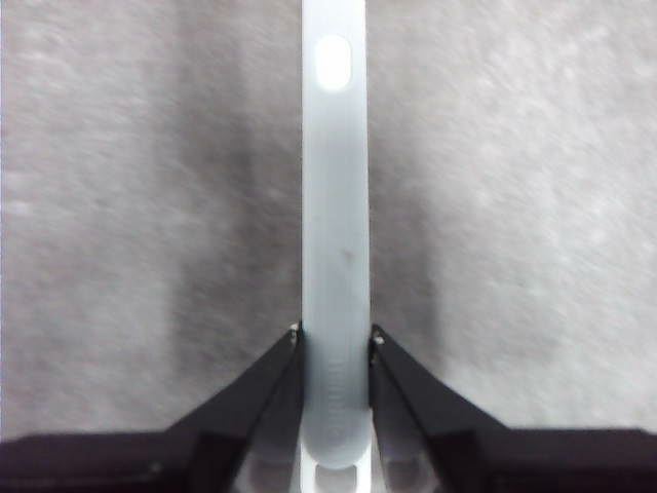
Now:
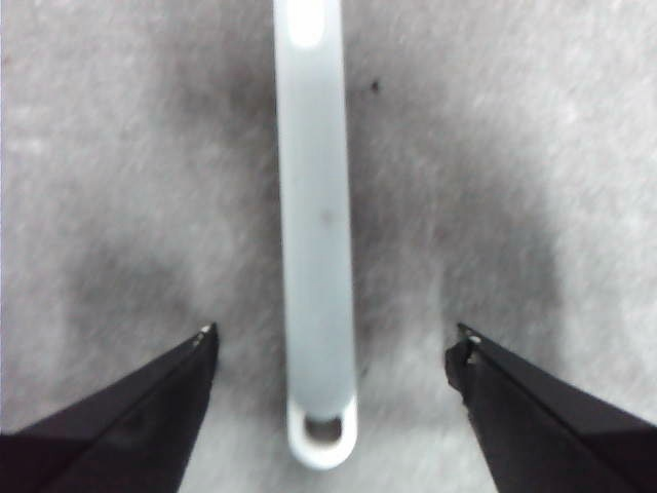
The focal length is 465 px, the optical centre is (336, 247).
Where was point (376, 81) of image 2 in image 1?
hidden
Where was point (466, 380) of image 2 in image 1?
on the gripper
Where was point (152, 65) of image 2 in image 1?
[139, 141]
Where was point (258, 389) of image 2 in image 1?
hidden
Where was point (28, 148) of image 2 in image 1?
[17, 212]
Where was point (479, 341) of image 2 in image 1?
on the gripper
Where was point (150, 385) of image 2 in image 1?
on the gripper
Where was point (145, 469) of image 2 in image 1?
on the gripper
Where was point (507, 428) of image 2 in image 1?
on the gripper
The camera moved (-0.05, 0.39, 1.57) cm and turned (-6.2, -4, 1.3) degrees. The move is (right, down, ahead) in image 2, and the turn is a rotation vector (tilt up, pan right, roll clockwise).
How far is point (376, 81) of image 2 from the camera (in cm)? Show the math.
Same point in image 1: hidden, so can't triangulate
Depth ~ 15.1 cm
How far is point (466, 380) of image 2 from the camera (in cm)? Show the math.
Same point in image 1: it moves with the camera, so can't triangulate
Depth ~ 12.2 cm
